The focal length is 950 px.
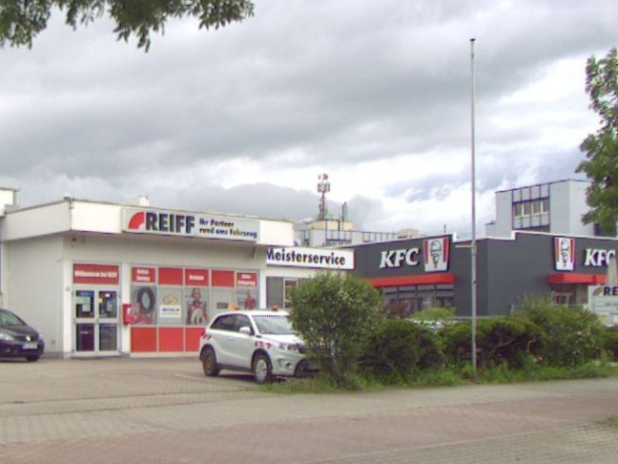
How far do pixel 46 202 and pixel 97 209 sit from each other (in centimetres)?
168

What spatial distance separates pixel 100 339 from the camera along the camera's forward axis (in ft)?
95.5

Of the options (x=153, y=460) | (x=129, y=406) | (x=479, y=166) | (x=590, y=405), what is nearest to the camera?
(x=153, y=460)

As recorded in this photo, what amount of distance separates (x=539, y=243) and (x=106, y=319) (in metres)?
33.8

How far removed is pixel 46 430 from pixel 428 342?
12.8 m

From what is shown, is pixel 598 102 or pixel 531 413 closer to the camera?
pixel 531 413

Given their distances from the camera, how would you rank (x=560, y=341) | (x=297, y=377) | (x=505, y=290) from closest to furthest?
(x=297, y=377), (x=560, y=341), (x=505, y=290)

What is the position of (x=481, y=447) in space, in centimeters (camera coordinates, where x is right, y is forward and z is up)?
(192, 1155, -239)

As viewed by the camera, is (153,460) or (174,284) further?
(174,284)

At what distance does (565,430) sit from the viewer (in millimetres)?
13779

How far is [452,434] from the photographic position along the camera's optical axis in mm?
12331

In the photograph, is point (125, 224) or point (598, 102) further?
point (125, 224)

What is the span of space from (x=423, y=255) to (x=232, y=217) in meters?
28.6

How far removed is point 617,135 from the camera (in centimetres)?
2116

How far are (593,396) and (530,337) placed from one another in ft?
20.7

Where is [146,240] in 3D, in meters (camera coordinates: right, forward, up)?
(-5.24, 30.80, -0.22)

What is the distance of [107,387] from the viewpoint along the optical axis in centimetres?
1796

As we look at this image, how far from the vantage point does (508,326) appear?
988 inches

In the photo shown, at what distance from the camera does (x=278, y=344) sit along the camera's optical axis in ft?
67.7

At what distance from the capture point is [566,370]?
2615cm

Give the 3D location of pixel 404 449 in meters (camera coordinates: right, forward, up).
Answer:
(1.01, 10.77, -2.29)

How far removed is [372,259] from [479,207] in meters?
36.1

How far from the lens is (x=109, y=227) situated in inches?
1120
